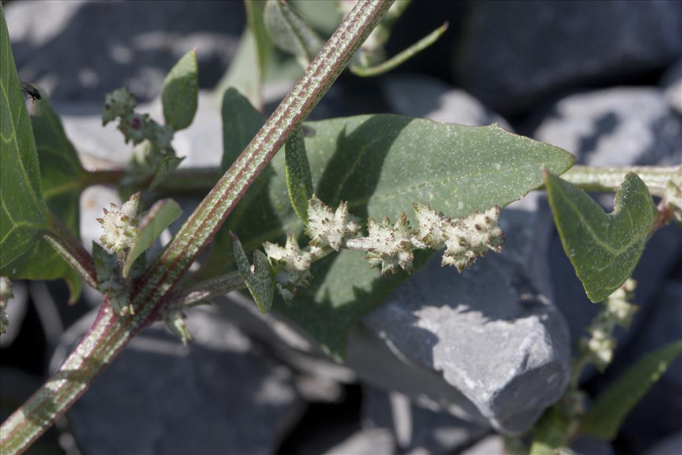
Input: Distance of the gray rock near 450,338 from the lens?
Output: ~19 centimeters
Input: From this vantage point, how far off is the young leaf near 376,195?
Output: ~17 centimeters
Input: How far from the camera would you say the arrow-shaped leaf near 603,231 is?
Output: ~15 centimeters
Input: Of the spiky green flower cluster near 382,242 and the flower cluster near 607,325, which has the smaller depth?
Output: the spiky green flower cluster
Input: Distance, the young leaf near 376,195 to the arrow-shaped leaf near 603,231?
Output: ~4 centimeters
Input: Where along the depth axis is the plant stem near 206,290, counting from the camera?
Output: ~17 centimeters
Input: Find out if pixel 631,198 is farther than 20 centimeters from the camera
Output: no
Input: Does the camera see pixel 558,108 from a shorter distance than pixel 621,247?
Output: no
